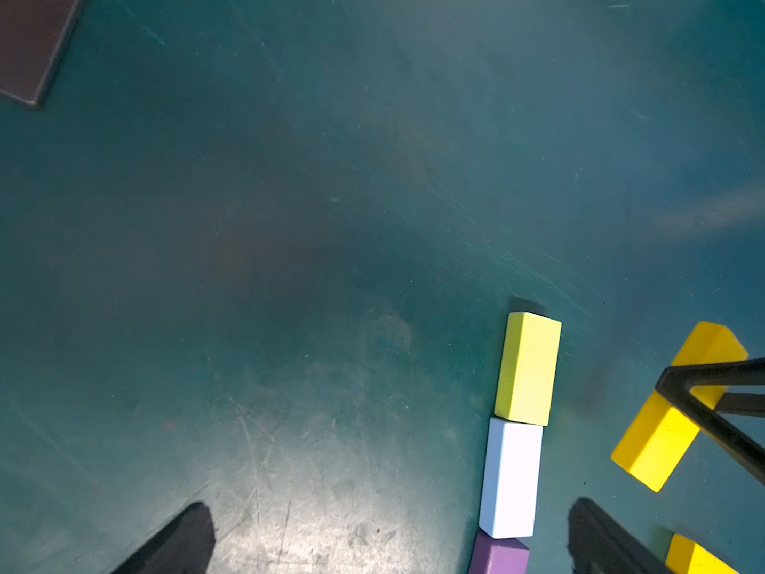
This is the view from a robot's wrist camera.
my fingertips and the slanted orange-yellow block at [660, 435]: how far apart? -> About 168 mm
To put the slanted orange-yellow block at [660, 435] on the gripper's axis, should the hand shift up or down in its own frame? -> Down
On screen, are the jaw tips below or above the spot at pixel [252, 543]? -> Above
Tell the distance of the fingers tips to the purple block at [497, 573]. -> About 147 mm
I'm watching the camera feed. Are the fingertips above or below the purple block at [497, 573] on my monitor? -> Above
